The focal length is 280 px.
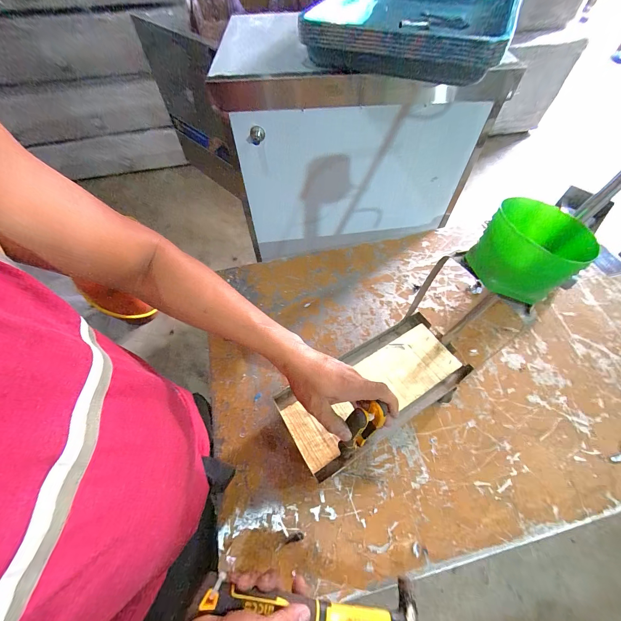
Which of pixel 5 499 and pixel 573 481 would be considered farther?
pixel 573 481

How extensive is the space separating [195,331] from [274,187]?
40.00 inches

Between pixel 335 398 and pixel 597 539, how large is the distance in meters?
1.532

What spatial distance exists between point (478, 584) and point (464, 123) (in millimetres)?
1498

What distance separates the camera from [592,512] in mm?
510

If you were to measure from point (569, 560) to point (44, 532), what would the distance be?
1.675 meters

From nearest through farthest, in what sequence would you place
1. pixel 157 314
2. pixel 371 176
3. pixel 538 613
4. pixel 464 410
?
pixel 464 410, pixel 371 176, pixel 538 613, pixel 157 314

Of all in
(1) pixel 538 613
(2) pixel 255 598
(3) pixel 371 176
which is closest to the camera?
(2) pixel 255 598

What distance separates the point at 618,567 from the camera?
1.070 metres

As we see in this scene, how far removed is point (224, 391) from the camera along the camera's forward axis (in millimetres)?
648

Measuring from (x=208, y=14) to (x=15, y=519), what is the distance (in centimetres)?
238.7

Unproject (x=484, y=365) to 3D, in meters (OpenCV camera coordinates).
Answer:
(0.406, 0.128, 0.660)

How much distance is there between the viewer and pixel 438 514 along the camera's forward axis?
51.7 centimetres

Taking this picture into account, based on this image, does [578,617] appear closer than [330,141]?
No

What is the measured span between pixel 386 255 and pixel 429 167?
0.839 ft

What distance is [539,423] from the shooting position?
58.8cm

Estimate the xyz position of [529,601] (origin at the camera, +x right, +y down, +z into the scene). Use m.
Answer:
(0.757, 1.006, 0.979)

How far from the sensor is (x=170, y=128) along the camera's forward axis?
218.4 centimetres

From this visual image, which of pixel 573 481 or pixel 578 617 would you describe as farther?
pixel 578 617

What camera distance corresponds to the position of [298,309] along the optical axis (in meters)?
0.756

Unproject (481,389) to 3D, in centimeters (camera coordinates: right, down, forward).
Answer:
(38.2, 17.7, 63.5)

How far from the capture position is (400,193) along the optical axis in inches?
33.21

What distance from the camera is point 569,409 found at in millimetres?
602
